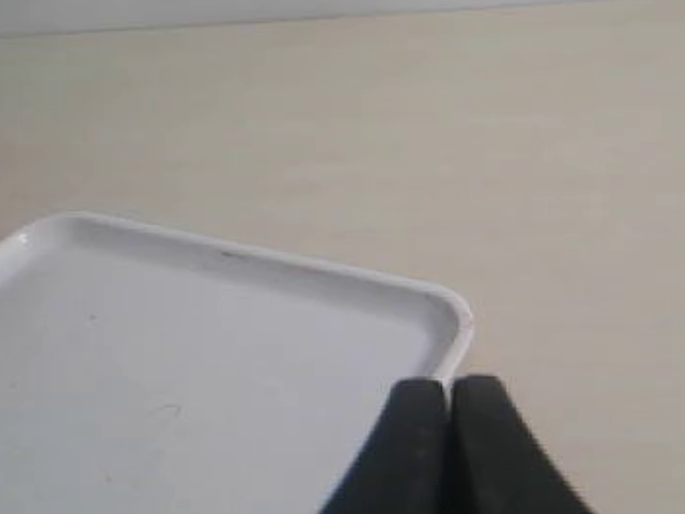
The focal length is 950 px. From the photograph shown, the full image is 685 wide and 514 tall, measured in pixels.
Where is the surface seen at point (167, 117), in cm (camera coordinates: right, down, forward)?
(-11.0, -8.9, 61.3)

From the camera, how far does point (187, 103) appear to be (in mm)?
624

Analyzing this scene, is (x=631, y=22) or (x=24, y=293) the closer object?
(x=24, y=293)

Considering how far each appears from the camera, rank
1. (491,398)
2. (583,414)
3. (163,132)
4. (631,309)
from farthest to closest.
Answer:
1. (163,132)
2. (631,309)
3. (583,414)
4. (491,398)

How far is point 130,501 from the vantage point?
0.365m

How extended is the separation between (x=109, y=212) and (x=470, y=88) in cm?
22.4

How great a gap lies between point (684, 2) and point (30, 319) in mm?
459

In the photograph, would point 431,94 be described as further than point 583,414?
Yes

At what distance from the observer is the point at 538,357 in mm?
388

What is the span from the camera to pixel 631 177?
47.7cm

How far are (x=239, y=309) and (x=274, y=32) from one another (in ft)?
1.041

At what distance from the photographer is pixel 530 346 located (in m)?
0.393

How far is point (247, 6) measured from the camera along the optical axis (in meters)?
0.713

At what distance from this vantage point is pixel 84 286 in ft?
1.535

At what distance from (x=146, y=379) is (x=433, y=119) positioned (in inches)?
9.28

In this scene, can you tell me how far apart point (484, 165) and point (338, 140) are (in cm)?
9.3

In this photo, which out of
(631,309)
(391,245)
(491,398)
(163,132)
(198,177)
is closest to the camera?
(491,398)

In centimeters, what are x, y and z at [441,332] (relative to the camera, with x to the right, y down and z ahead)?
(4.2, 3.2, 40.9)

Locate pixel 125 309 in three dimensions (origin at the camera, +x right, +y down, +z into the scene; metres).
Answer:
(-0.097, 0.023, 0.449)

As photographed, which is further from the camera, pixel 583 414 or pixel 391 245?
pixel 391 245

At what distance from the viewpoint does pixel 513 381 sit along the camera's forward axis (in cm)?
38.0

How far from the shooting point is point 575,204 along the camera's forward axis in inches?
18.39

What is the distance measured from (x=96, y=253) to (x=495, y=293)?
20.4cm
